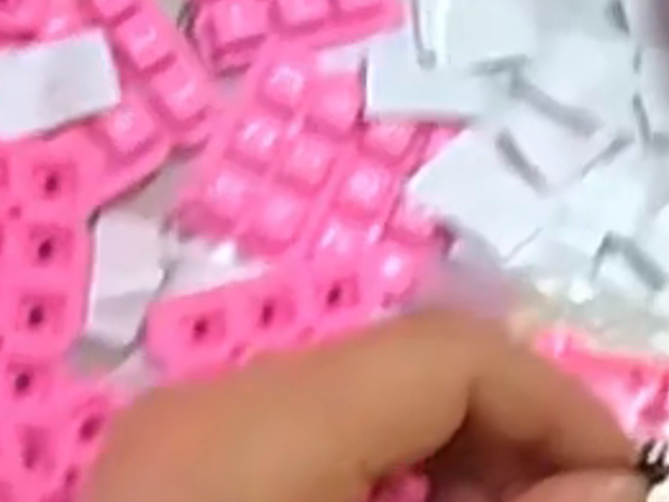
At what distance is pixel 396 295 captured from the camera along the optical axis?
0.328m

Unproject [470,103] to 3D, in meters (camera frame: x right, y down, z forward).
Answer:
(0.032, -0.035, 0.347)

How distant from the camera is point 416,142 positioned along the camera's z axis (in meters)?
0.341

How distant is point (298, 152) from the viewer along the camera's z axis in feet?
1.119

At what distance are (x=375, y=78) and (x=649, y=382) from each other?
99mm

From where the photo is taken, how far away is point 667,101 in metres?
0.344

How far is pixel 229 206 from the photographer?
33.9cm

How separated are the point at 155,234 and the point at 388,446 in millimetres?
130

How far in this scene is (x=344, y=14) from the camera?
1.149 ft

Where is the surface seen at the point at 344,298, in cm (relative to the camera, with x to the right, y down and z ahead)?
(0.3, 1.0, 32.4)

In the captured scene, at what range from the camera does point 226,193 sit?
0.339 m

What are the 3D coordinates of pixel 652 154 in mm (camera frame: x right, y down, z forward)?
(74, -22, 337)

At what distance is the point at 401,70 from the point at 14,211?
94 mm

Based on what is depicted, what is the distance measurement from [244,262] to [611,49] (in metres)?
0.103

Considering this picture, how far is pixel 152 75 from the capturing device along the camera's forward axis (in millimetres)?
340

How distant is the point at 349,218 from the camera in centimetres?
33.9
